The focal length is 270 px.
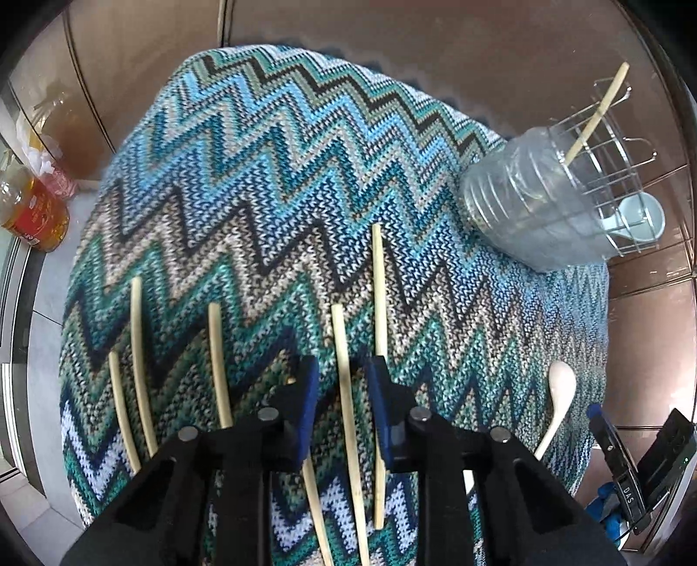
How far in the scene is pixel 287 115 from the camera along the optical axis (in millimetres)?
152

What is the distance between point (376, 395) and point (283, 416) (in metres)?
0.037

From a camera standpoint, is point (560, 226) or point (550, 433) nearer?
point (560, 226)

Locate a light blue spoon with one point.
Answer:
(641, 217)

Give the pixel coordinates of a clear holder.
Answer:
[544, 209]

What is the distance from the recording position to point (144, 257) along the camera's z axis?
109 millimetres

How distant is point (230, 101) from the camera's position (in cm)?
13.8

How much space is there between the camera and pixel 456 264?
0.565 feet

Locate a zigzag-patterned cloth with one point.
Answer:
(270, 183)

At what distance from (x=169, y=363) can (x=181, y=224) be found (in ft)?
0.237

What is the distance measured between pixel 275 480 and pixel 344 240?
139mm

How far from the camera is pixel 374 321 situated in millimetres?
147

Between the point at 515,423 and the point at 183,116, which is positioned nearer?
the point at 183,116

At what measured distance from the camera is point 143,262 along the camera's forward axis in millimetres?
109

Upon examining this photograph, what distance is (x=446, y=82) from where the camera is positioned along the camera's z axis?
196mm

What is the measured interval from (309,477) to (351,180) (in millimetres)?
176

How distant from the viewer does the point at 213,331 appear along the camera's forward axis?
0.116 metres

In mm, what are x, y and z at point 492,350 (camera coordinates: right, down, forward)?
(108, 42, 173)

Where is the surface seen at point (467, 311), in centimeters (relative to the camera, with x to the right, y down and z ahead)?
(8.3, 1.2, 16.9)

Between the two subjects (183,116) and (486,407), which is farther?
(486,407)
